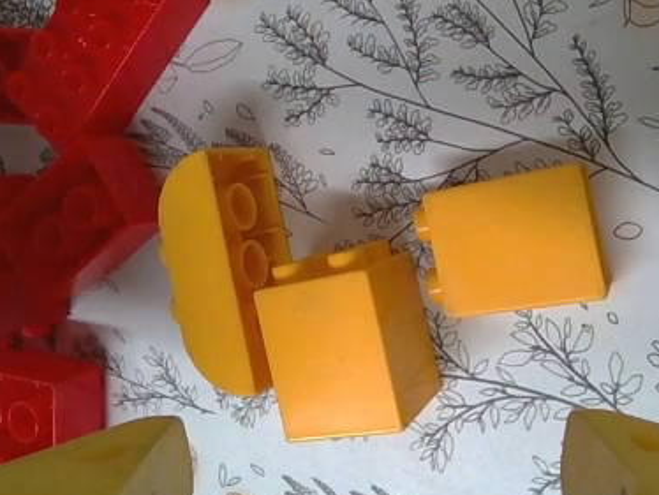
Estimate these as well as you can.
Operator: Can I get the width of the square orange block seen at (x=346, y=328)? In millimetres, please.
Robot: 41 millimetres.
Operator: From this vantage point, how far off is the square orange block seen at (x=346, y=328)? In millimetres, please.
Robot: 160 millimetres.
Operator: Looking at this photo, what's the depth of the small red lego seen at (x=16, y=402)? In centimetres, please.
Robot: 21.7 centimetres.
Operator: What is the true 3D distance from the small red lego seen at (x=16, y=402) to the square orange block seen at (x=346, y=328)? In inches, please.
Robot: 5.0 inches.
